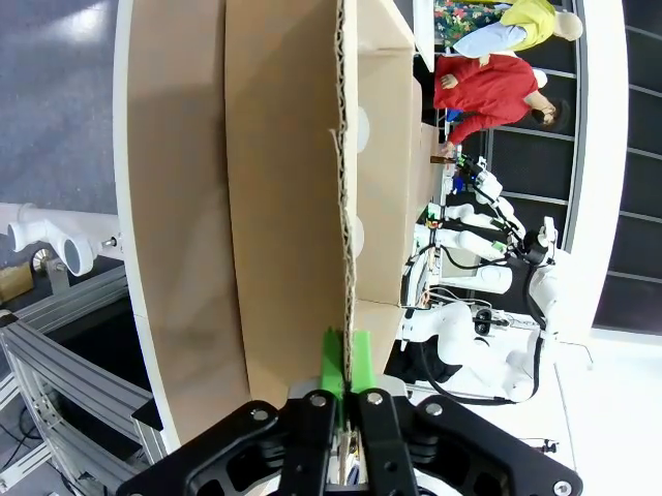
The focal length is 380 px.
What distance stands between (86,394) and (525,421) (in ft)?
12.85

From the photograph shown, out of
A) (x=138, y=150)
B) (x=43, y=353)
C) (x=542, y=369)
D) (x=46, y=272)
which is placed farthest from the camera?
(x=542, y=369)

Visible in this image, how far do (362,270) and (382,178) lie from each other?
13.5 cm

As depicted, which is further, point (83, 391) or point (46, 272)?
point (46, 272)

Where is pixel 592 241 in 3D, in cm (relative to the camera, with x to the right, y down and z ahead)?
(344.3, -16.4, 410.5)

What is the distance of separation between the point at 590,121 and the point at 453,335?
412.1cm

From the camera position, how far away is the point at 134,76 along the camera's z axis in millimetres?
169

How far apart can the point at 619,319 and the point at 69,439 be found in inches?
241.66

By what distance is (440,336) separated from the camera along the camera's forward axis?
1226mm

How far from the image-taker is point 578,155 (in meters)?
3.92

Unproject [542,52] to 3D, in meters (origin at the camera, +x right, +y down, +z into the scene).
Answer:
(2.656, -2.528, 3.693)

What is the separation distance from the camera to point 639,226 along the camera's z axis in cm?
382.0

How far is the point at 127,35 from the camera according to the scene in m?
0.16

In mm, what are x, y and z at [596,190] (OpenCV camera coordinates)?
(3368, -800, 3876)

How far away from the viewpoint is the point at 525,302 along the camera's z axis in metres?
1.00

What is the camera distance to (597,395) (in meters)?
3.39

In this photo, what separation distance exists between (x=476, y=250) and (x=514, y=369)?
3.740 feet

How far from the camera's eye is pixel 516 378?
3.816ft

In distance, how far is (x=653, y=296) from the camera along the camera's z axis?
4.01 metres

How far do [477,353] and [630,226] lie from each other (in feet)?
14.70

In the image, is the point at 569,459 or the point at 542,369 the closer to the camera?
the point at 542,369

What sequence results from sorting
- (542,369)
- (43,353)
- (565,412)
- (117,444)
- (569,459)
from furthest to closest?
1. (565,412)
2. (569,459)
3. (542,369)
4. (117,444)
5. (43,353)

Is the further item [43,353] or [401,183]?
[43,353]
